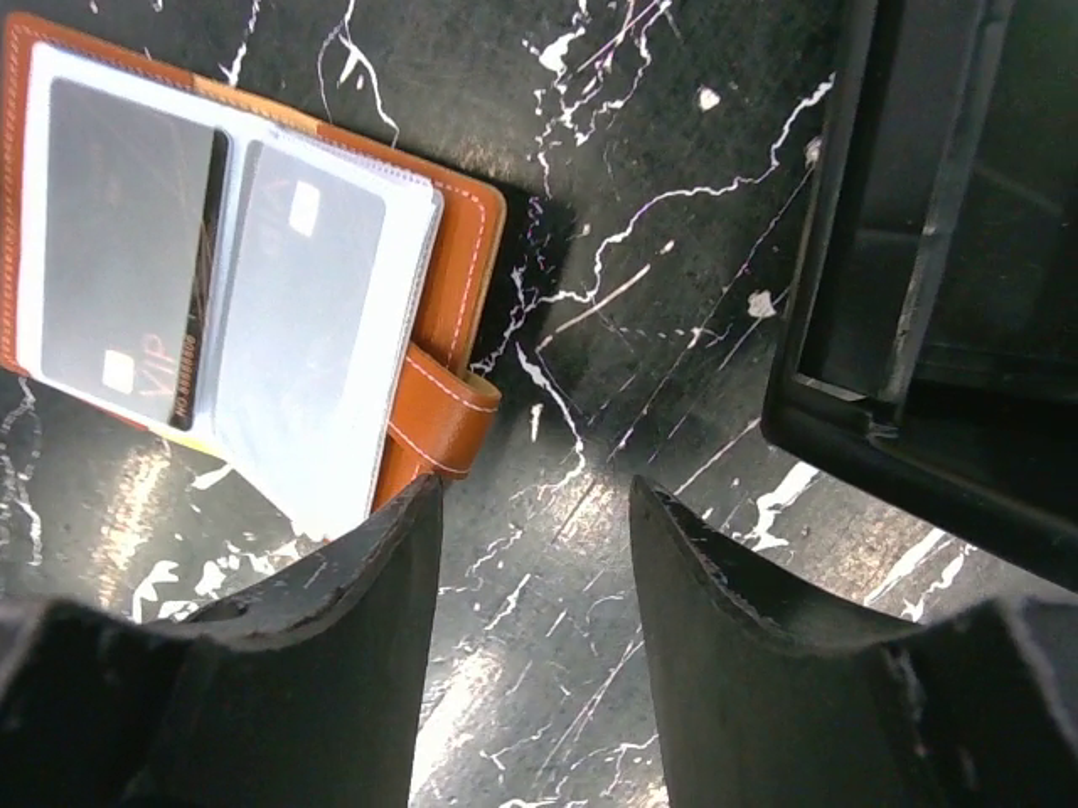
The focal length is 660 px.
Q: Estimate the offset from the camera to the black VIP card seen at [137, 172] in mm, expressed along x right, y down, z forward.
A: [-108, -63, 173]
